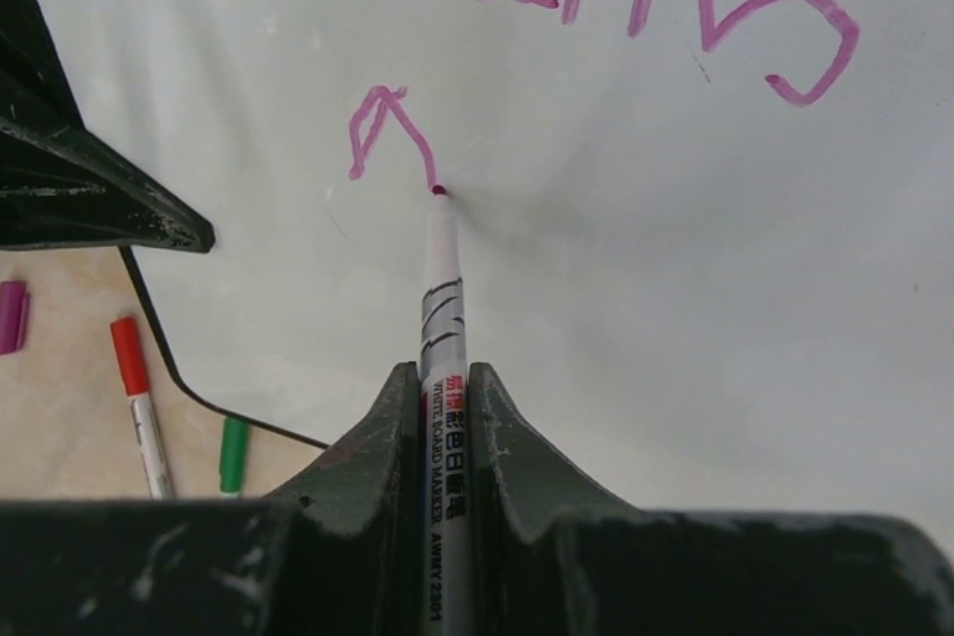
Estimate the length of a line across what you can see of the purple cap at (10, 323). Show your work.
True size: about 4.0 cm
Edge pixels: (6, 354), (17, 281)
Size in pixels = sqrt((17 - 6)^2 + (354 - 281)^2) = 74 px
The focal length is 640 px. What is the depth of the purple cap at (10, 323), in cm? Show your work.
Distance = focal length * true size / size in pixels = 640 * 4.0 / 74 = 34.6 cm
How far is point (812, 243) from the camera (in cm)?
15.6
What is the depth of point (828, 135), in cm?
13.4
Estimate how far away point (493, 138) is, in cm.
15.9
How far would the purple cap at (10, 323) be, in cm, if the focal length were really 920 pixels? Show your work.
Distance = focal length * true size / size in pixels = 920 * 4.0 / 74 = 49.7 cm
